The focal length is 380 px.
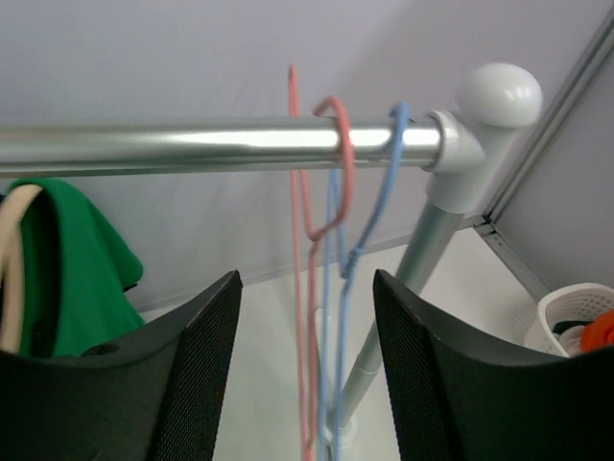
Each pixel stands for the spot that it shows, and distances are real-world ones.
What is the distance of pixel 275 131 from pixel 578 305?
0.766 metres

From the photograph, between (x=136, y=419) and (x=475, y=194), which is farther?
(x=475, y=194)

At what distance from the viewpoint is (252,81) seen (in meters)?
0.427

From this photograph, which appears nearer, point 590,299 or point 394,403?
point 394,403

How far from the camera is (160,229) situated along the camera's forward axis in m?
0.536

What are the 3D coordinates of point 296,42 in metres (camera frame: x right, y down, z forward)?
(-0.015, -0.212, 0.414)

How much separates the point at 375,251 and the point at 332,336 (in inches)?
8.92

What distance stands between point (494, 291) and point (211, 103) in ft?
2.065

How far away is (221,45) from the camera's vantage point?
386mm

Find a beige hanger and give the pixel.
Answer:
(11,260)

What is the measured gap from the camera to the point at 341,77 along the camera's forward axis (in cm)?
46.9

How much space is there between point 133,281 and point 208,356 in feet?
1.503

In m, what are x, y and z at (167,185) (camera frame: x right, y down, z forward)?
(-0.186, -0.062, 0.486)

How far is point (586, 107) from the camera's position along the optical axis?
0.665 metres

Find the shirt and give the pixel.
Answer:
(82,264)

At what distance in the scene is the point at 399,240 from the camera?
31.80 inches

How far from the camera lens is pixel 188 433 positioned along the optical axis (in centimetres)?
9.1

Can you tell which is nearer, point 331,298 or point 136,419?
point 136,419

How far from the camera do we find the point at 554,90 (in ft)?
2.162
